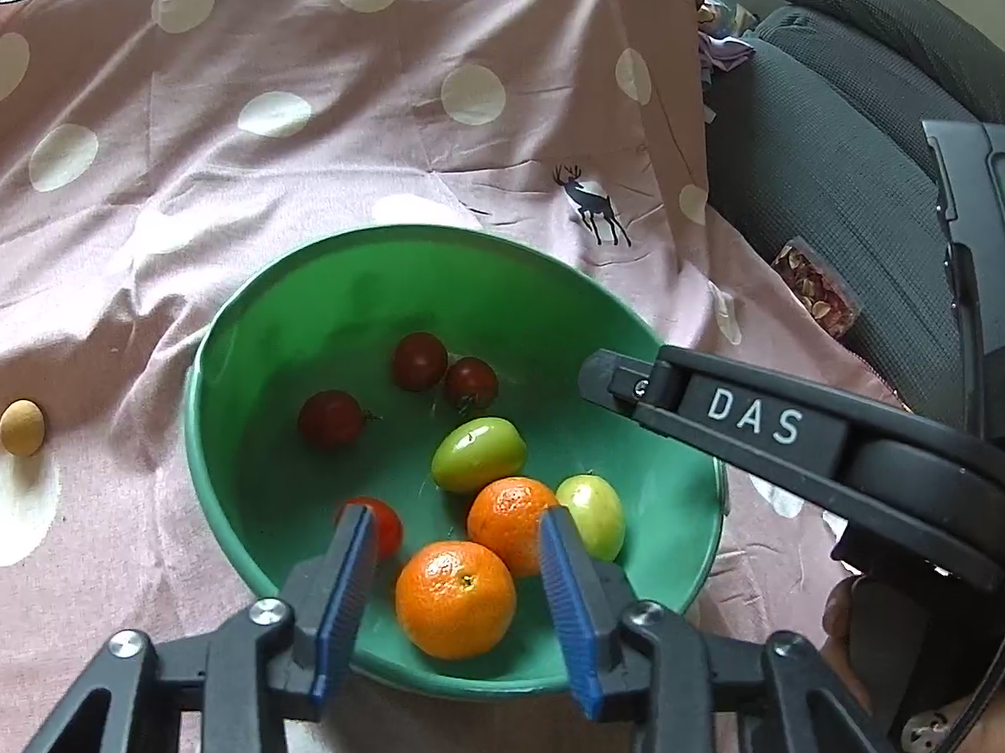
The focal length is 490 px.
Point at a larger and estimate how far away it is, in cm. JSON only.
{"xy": [479, 454], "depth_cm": 21.1}
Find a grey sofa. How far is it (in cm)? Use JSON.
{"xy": [848, 137], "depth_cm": 46.6}
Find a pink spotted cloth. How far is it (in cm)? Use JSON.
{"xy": [302, 153], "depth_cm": 36.7}
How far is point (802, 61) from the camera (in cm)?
53.4
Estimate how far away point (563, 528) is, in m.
0.106
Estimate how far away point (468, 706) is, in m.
0.166
